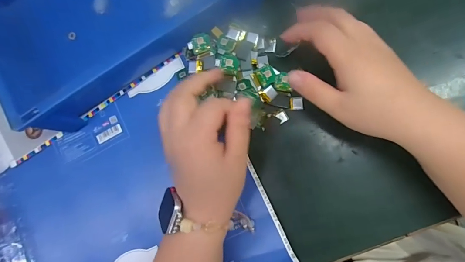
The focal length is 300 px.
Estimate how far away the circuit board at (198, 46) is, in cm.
34.0
